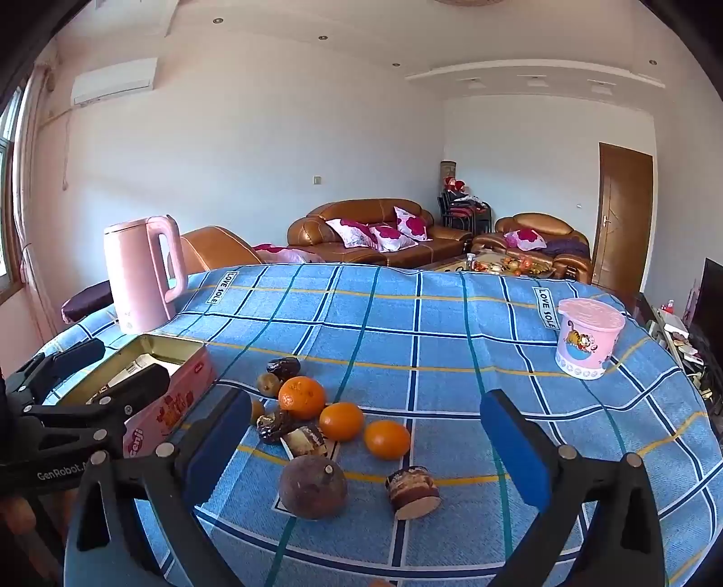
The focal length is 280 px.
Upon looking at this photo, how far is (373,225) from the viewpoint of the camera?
2.872 meters

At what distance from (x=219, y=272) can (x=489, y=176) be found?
430.3cm

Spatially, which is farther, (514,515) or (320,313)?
(320,313)

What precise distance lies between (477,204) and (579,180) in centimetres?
166.0

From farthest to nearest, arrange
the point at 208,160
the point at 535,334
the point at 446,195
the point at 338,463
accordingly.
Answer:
the point at 446,195 → the point at 208,160 → the point at 535,334 → the point at 338,463

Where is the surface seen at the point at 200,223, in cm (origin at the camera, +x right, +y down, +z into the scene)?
(-142.1, -75.4, 201.1)

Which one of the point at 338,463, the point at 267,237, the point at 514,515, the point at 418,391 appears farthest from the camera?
the point at 267,237

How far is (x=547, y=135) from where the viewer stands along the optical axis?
107.95 inches

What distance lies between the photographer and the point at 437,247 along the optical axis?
2.898 metres

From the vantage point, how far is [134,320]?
0.397 m

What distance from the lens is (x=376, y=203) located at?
306.4 cm

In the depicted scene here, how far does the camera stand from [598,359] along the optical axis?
0.257 metres

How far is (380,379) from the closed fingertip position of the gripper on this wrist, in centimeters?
19.0

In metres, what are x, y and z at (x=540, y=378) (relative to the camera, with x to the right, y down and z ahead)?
(0.223, 0.085, 0.293)

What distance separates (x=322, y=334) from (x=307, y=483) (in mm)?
260

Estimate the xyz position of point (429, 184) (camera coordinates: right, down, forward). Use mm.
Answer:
(1006, -1977, 3940)

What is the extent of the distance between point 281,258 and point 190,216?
1.179 metres

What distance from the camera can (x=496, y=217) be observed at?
3.751 m

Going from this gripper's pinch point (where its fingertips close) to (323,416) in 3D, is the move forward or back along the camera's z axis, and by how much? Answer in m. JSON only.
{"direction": "forward", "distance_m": 0.099}

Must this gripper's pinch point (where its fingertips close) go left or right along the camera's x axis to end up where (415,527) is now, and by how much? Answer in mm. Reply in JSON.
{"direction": "right", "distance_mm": 35}

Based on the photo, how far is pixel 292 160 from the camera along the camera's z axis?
7.948ft

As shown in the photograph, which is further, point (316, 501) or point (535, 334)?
point (535, 334)

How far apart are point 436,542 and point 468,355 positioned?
0.248 meters

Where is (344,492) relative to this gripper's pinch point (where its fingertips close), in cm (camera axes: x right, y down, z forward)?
(-1.5, 8.7, 2.9)

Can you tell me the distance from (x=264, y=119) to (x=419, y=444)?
285.0cm

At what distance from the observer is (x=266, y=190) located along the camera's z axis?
7.725ft

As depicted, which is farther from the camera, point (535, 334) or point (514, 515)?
point (535, 334)
